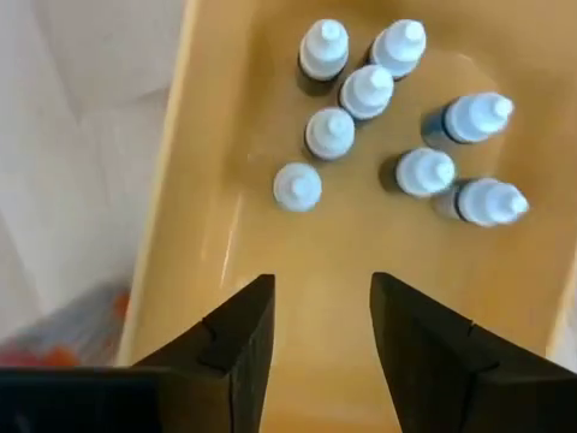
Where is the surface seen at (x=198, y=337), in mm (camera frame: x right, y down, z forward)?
(-15, 20, 65)

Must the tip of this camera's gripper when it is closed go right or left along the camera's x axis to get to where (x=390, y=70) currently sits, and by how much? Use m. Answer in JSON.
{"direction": "right", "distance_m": 0.025}

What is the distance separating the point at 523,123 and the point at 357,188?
2.91 inches

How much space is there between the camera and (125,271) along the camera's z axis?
18.0 cm

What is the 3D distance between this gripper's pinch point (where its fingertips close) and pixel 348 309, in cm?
8.1

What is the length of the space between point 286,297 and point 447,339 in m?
0.120

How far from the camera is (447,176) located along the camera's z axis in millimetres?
141

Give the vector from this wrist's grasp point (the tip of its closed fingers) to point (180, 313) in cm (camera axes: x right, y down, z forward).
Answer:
(-5.4, 1.9, 4.7)

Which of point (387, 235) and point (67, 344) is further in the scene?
point (387, 235)

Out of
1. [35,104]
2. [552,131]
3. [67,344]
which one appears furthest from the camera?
[35,104]

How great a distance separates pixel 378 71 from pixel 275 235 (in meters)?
0.083

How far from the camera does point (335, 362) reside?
0.185 meters

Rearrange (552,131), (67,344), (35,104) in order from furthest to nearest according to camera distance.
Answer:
(35,104), (552,131), (67,344)

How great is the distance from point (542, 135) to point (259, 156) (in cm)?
11.6

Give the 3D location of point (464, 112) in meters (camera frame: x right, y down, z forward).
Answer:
(0.063, -0.037, 0.139)

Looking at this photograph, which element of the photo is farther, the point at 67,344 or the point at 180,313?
the point at 180,313

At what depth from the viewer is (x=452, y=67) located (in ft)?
0.548

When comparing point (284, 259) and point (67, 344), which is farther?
point (284, 259)

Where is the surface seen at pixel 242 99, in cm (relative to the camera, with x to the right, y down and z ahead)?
(-1.9, -4.9, 16.2)

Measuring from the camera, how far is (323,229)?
181mm

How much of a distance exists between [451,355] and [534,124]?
0.443ft

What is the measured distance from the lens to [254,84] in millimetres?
164

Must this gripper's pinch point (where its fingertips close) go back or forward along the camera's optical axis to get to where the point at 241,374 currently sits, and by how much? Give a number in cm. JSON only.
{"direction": "back", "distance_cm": 4.8}

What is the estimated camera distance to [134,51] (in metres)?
0.173

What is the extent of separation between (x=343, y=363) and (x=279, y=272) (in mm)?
54

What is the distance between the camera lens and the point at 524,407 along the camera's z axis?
0.047 metres

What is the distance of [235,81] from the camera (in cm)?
15.2
